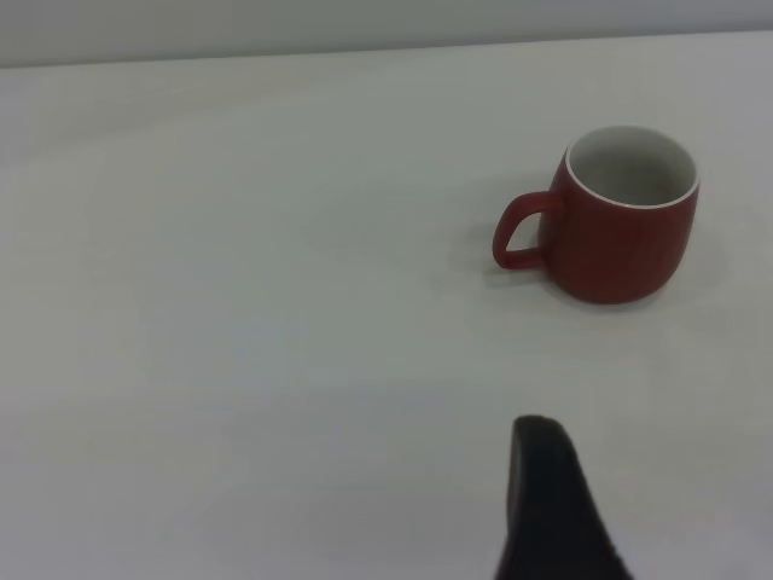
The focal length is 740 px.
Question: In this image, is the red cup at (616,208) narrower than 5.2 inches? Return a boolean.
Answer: True

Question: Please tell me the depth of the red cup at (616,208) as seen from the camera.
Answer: 0.429 metres

